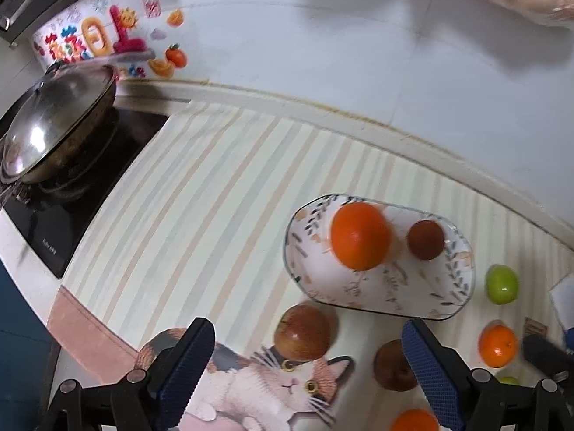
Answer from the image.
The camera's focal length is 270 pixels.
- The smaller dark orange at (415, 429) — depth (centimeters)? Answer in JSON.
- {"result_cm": 24.1}
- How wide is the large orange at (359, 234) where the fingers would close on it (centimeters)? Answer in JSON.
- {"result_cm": 7.3}
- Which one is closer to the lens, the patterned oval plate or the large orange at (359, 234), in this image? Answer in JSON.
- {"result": "large orange"}
